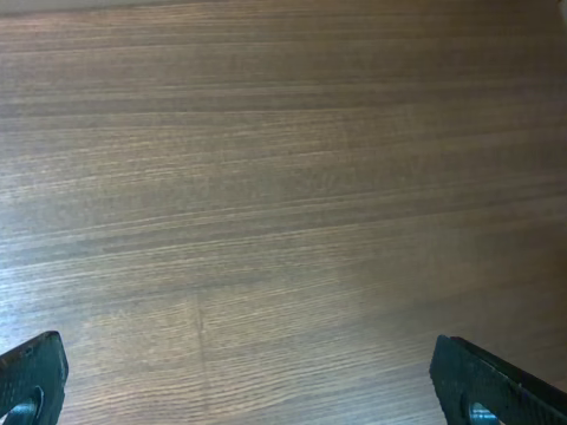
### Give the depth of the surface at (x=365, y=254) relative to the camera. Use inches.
14.3 inches.

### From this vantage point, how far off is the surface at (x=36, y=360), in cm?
7.8 centimetres.

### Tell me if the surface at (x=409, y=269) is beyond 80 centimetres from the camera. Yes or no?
No.

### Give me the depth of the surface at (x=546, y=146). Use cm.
43.7 centimetres.

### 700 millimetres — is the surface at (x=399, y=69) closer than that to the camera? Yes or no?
Yes.

